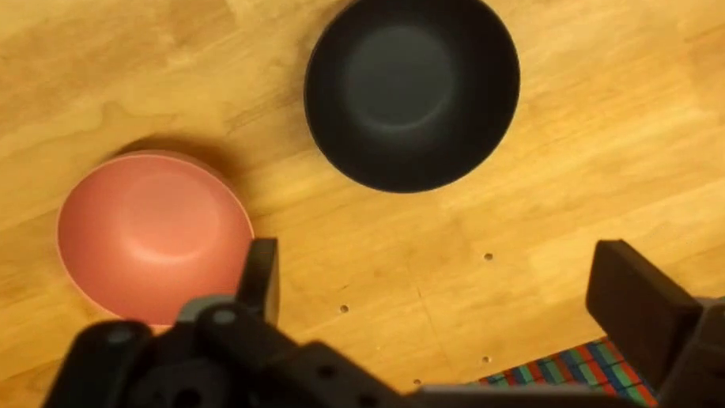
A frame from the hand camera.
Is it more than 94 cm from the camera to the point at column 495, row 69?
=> No.
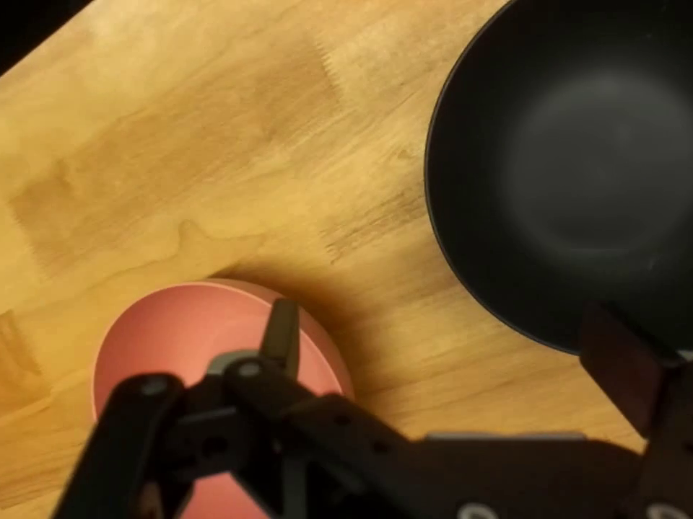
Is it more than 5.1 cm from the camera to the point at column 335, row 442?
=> Yes.
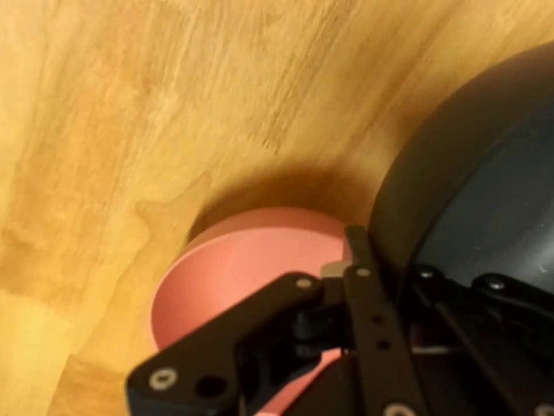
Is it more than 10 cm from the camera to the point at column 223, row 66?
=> Yes.
